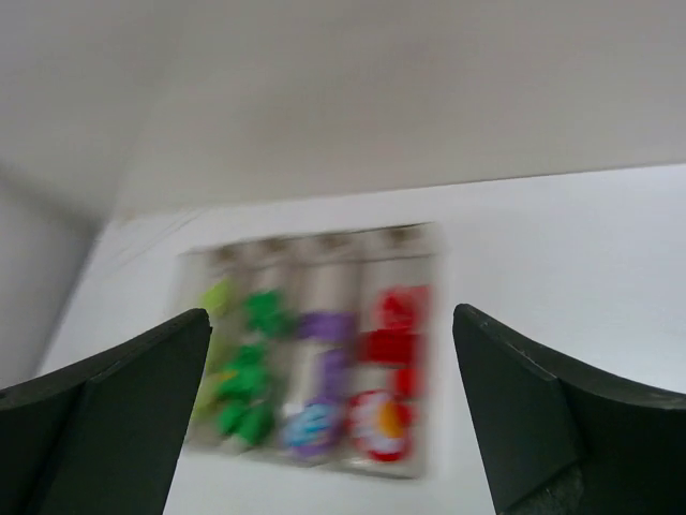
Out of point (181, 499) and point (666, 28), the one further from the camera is point (181, 499).
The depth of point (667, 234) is 0.380 metres.
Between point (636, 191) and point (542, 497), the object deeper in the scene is point (636, 191).
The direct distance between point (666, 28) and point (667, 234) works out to 0.183 metres.
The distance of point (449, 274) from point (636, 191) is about 0.195 metres.
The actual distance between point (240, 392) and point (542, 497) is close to 0.411 metres.
